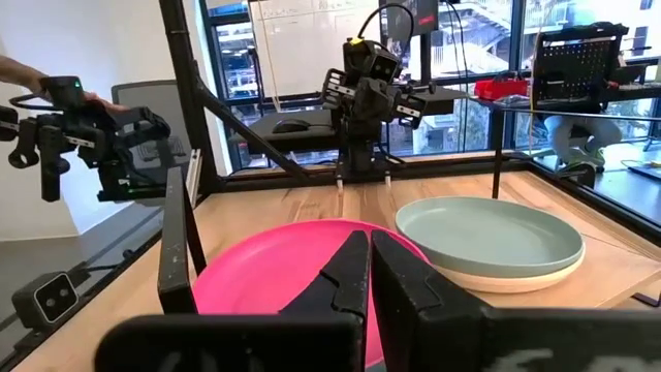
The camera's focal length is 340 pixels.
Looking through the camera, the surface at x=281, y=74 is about 3.3 metres away.
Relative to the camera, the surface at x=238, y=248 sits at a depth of 0.3 metres.
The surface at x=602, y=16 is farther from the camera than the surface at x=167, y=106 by 0.8 metres.
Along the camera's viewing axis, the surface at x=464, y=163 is 0.8 metres out.
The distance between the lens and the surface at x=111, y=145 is 0.8 metres.
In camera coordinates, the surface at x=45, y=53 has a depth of 2.4 metres.
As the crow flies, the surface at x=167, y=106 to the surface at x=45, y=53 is 1.0 metres.
